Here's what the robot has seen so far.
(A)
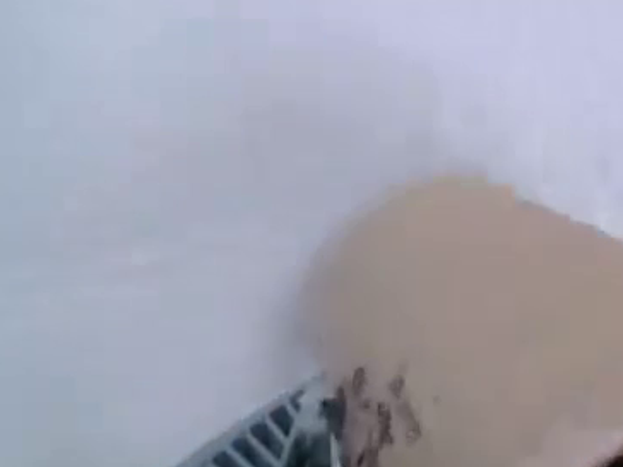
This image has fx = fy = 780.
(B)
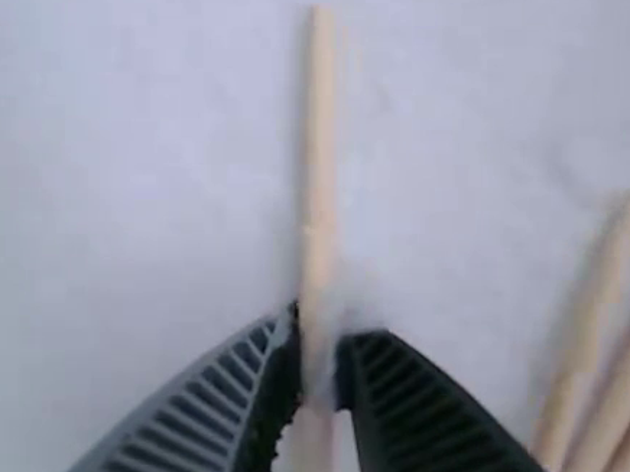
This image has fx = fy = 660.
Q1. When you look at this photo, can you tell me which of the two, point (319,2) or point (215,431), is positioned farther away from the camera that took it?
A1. point (319,2)

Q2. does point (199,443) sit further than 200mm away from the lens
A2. No

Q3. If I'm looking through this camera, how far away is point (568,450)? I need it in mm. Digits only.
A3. 151

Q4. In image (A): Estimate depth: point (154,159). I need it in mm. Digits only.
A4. 163

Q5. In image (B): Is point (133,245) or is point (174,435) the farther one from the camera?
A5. point (133,245)

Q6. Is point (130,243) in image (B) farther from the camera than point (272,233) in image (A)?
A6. No

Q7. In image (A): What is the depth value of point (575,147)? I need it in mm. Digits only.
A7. 155

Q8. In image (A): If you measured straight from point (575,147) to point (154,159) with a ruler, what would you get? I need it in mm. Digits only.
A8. 86

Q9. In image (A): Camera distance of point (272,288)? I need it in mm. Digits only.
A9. 167

